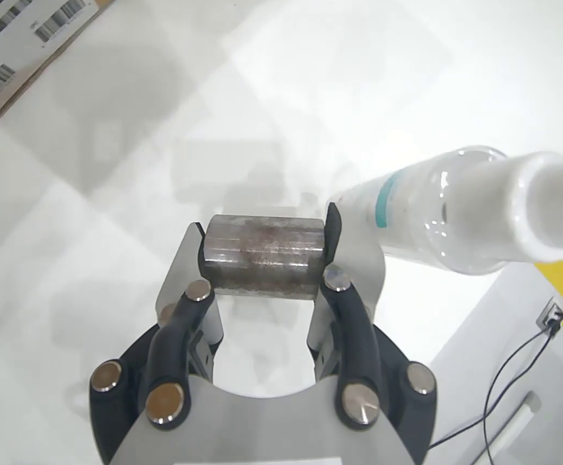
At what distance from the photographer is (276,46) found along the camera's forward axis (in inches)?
6.32

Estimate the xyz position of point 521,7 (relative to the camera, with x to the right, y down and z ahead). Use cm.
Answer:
(19.0, -17.6, 17.6)

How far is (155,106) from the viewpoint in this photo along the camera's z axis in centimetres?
15.5

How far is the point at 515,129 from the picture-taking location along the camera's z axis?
0.595 feet

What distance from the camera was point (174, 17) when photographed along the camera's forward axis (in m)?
0.15

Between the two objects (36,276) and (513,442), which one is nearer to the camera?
(36,276)

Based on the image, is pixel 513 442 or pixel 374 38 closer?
pixel 374 38

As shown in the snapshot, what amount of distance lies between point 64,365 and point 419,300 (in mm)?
227

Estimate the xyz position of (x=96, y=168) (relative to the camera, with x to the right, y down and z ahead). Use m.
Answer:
(-0.114, -0.037, 0.153)

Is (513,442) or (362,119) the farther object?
(513,442)

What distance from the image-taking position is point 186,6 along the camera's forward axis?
0.15 metres

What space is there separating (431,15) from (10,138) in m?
0.29

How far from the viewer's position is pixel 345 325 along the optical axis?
7.2 cm

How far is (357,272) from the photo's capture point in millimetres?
87

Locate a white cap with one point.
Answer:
(456, 214)

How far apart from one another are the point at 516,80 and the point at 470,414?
3.533ft

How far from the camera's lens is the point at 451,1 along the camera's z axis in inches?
6.71

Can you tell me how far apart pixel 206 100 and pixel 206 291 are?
0.13 metres
